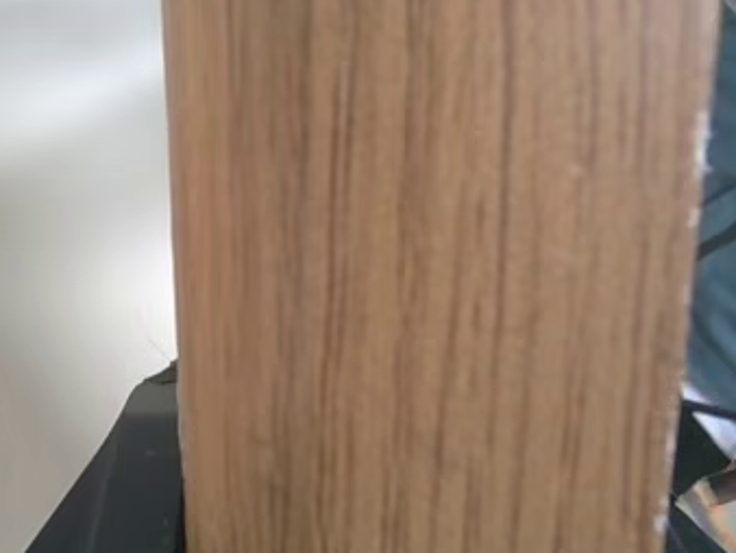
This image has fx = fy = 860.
Input: How far away does the spot at (107,512) sit from the point where this was shot?
[1] 2.6 inches
[2] 1.6 inches
Output: [1] 2.6 inches
Input: More than 0.9 inches between the camera and the spot at (395,183)?
[1] Yes
[2] No
Output: [1] Yes
Input: Which is further into the scene, the spot at (7,281) or the spot at (580,305)?
[1] the spot at (580,305)
[2] the spot at (7,281)
Output: [2] the spot at (7,281)
Input: How far off is the spot at (225,284) from whoever took this picture?
[1] 2.2 inches
[2] 0.6 inches
[3] 1.2 inches
Output: [1] 2.2 inches
Input: If I'm looking through this camera, how far away is the spot at (271,42)?
[1] 1.5 inches
[2] 2.2 inches
Output: [2] 2.2 inches
